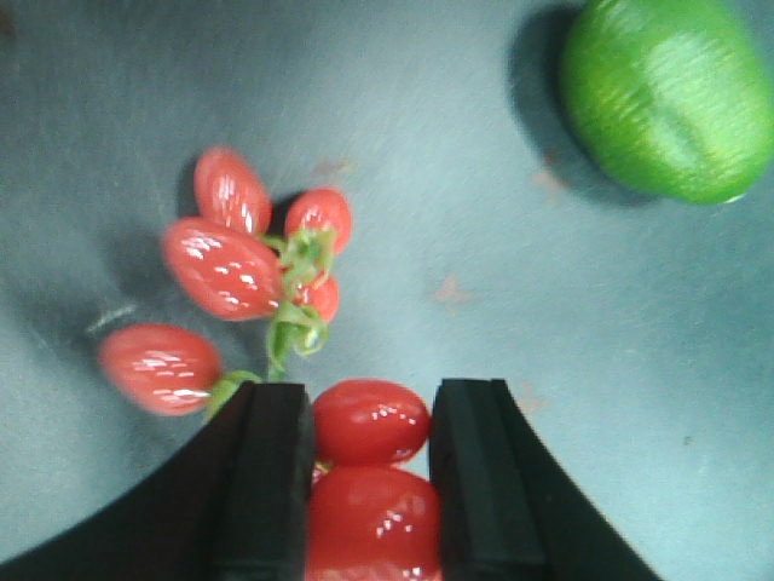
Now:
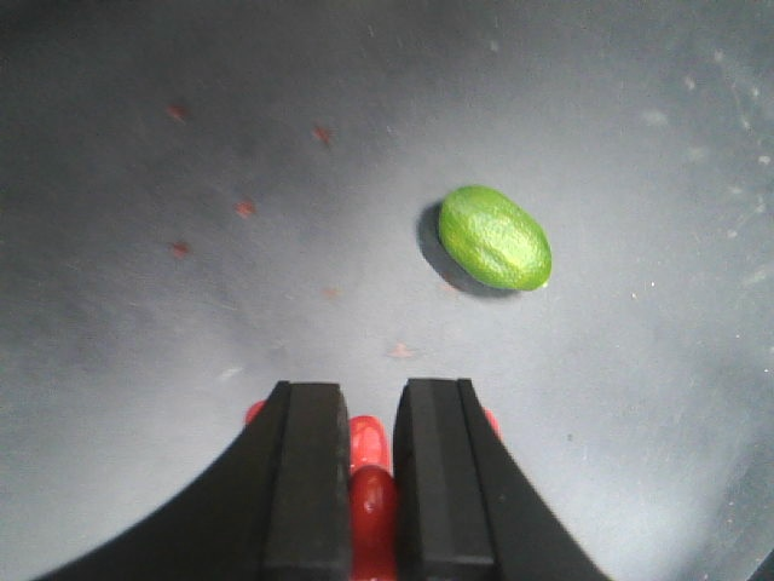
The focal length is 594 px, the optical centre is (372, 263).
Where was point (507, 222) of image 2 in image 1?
[733, 67]
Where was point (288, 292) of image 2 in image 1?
[243, 158]
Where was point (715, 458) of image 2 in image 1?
out of view
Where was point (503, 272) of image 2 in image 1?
[686, 172]
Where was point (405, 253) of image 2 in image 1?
[481, 103]
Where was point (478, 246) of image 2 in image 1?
[655, 110]
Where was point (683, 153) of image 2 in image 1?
out of view
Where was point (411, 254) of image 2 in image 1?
[490, 107]
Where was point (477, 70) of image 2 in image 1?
out of view
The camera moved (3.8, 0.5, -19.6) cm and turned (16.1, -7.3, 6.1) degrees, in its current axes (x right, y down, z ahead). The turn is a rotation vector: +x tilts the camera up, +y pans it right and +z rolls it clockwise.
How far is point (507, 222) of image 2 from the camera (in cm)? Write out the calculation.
Match in image 1: (733, 67)
Lens distortion: small
Without the rotation = (733, 67) rotated by (-16.1, 7.3, -6.1) degrees = (803, 190)
Parallax in x = 803 - 507 = 296 px
Pixels from centre = 803 - 372 = 431 px
Depth = (focal length * move right - pixels from centre * move ahead) / parallax = (594 * 3.8 - 431 * (-19.6)) / 296 = (2257.2 - (-8447.6)) / 296 = 10704.8 / 296 = 36.2 cm
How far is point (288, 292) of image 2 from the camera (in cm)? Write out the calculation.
Match in image 1: (243, 158)
Lens distortion: small
Without the rotation = (243, 158) rotated by (-16.1, 7.3, -6.1) degrees = (320, 336)
Parallax in y = 336 - 292 = 44 px
Pixels from centre = 336 - 263 = 73 px
Depth = (focal length * move down - pixels from centre * move ahead) / parallax = (594 * 0.5 - 73 * (-19.6)) / 44 = (297 - (-1430.8)) / 44 = 1727.8 / 44 = 39.3 cm
